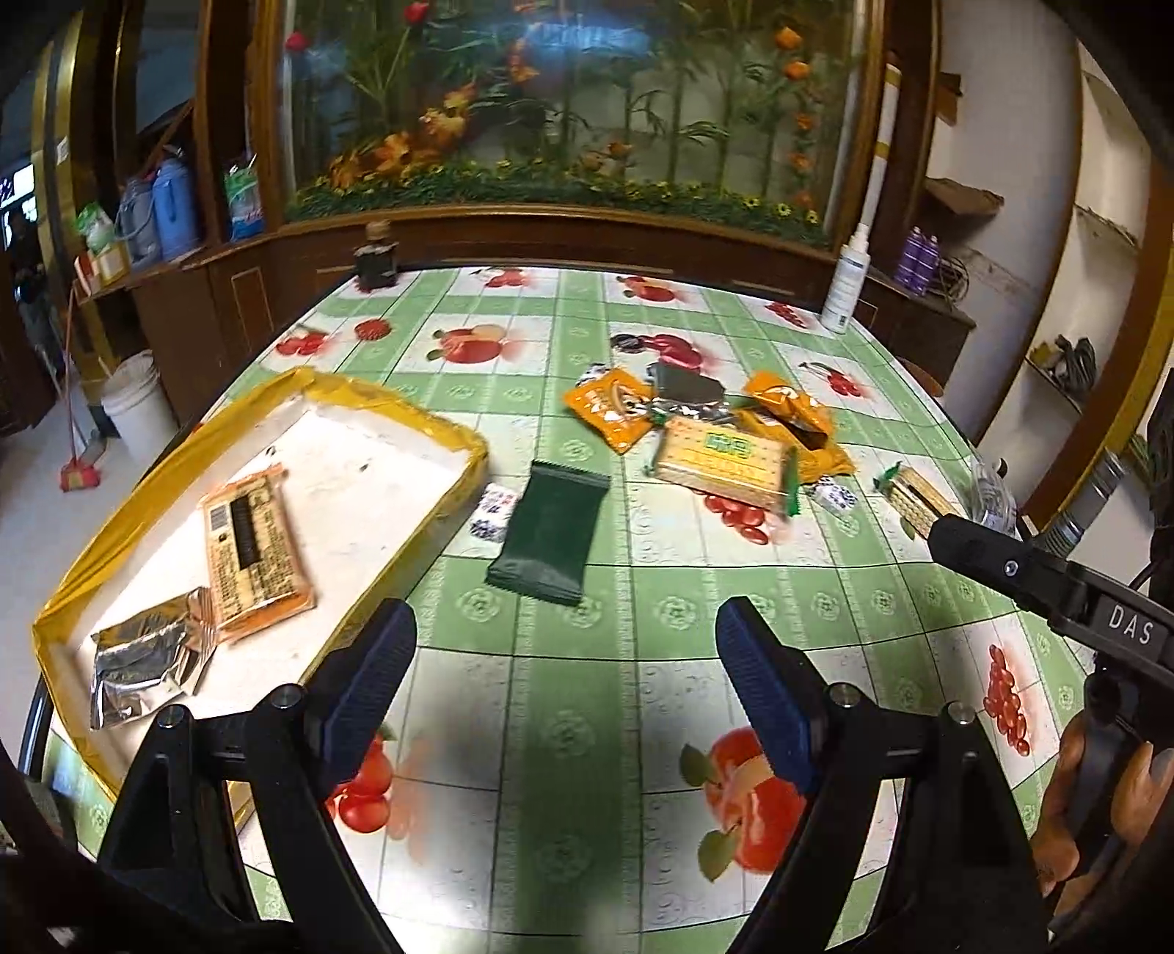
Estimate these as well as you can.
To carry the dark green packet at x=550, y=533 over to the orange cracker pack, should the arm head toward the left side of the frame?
Yes
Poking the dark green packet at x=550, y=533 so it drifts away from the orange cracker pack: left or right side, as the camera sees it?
Left
